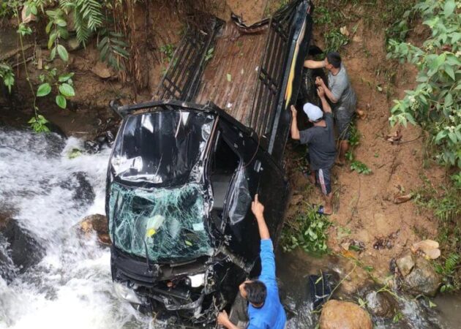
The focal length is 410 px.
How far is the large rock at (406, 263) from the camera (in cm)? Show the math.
Opposite edges: (397, 269), (413, 257)
Real size ~ 25.2 cm
Size in pixels = sqrt((413 - 397)**2 + (269 - 257)**2) = 20 px
Distance = focal length * real size / size in pixels = 410 * 25.2 / 20 = 516.6 cm
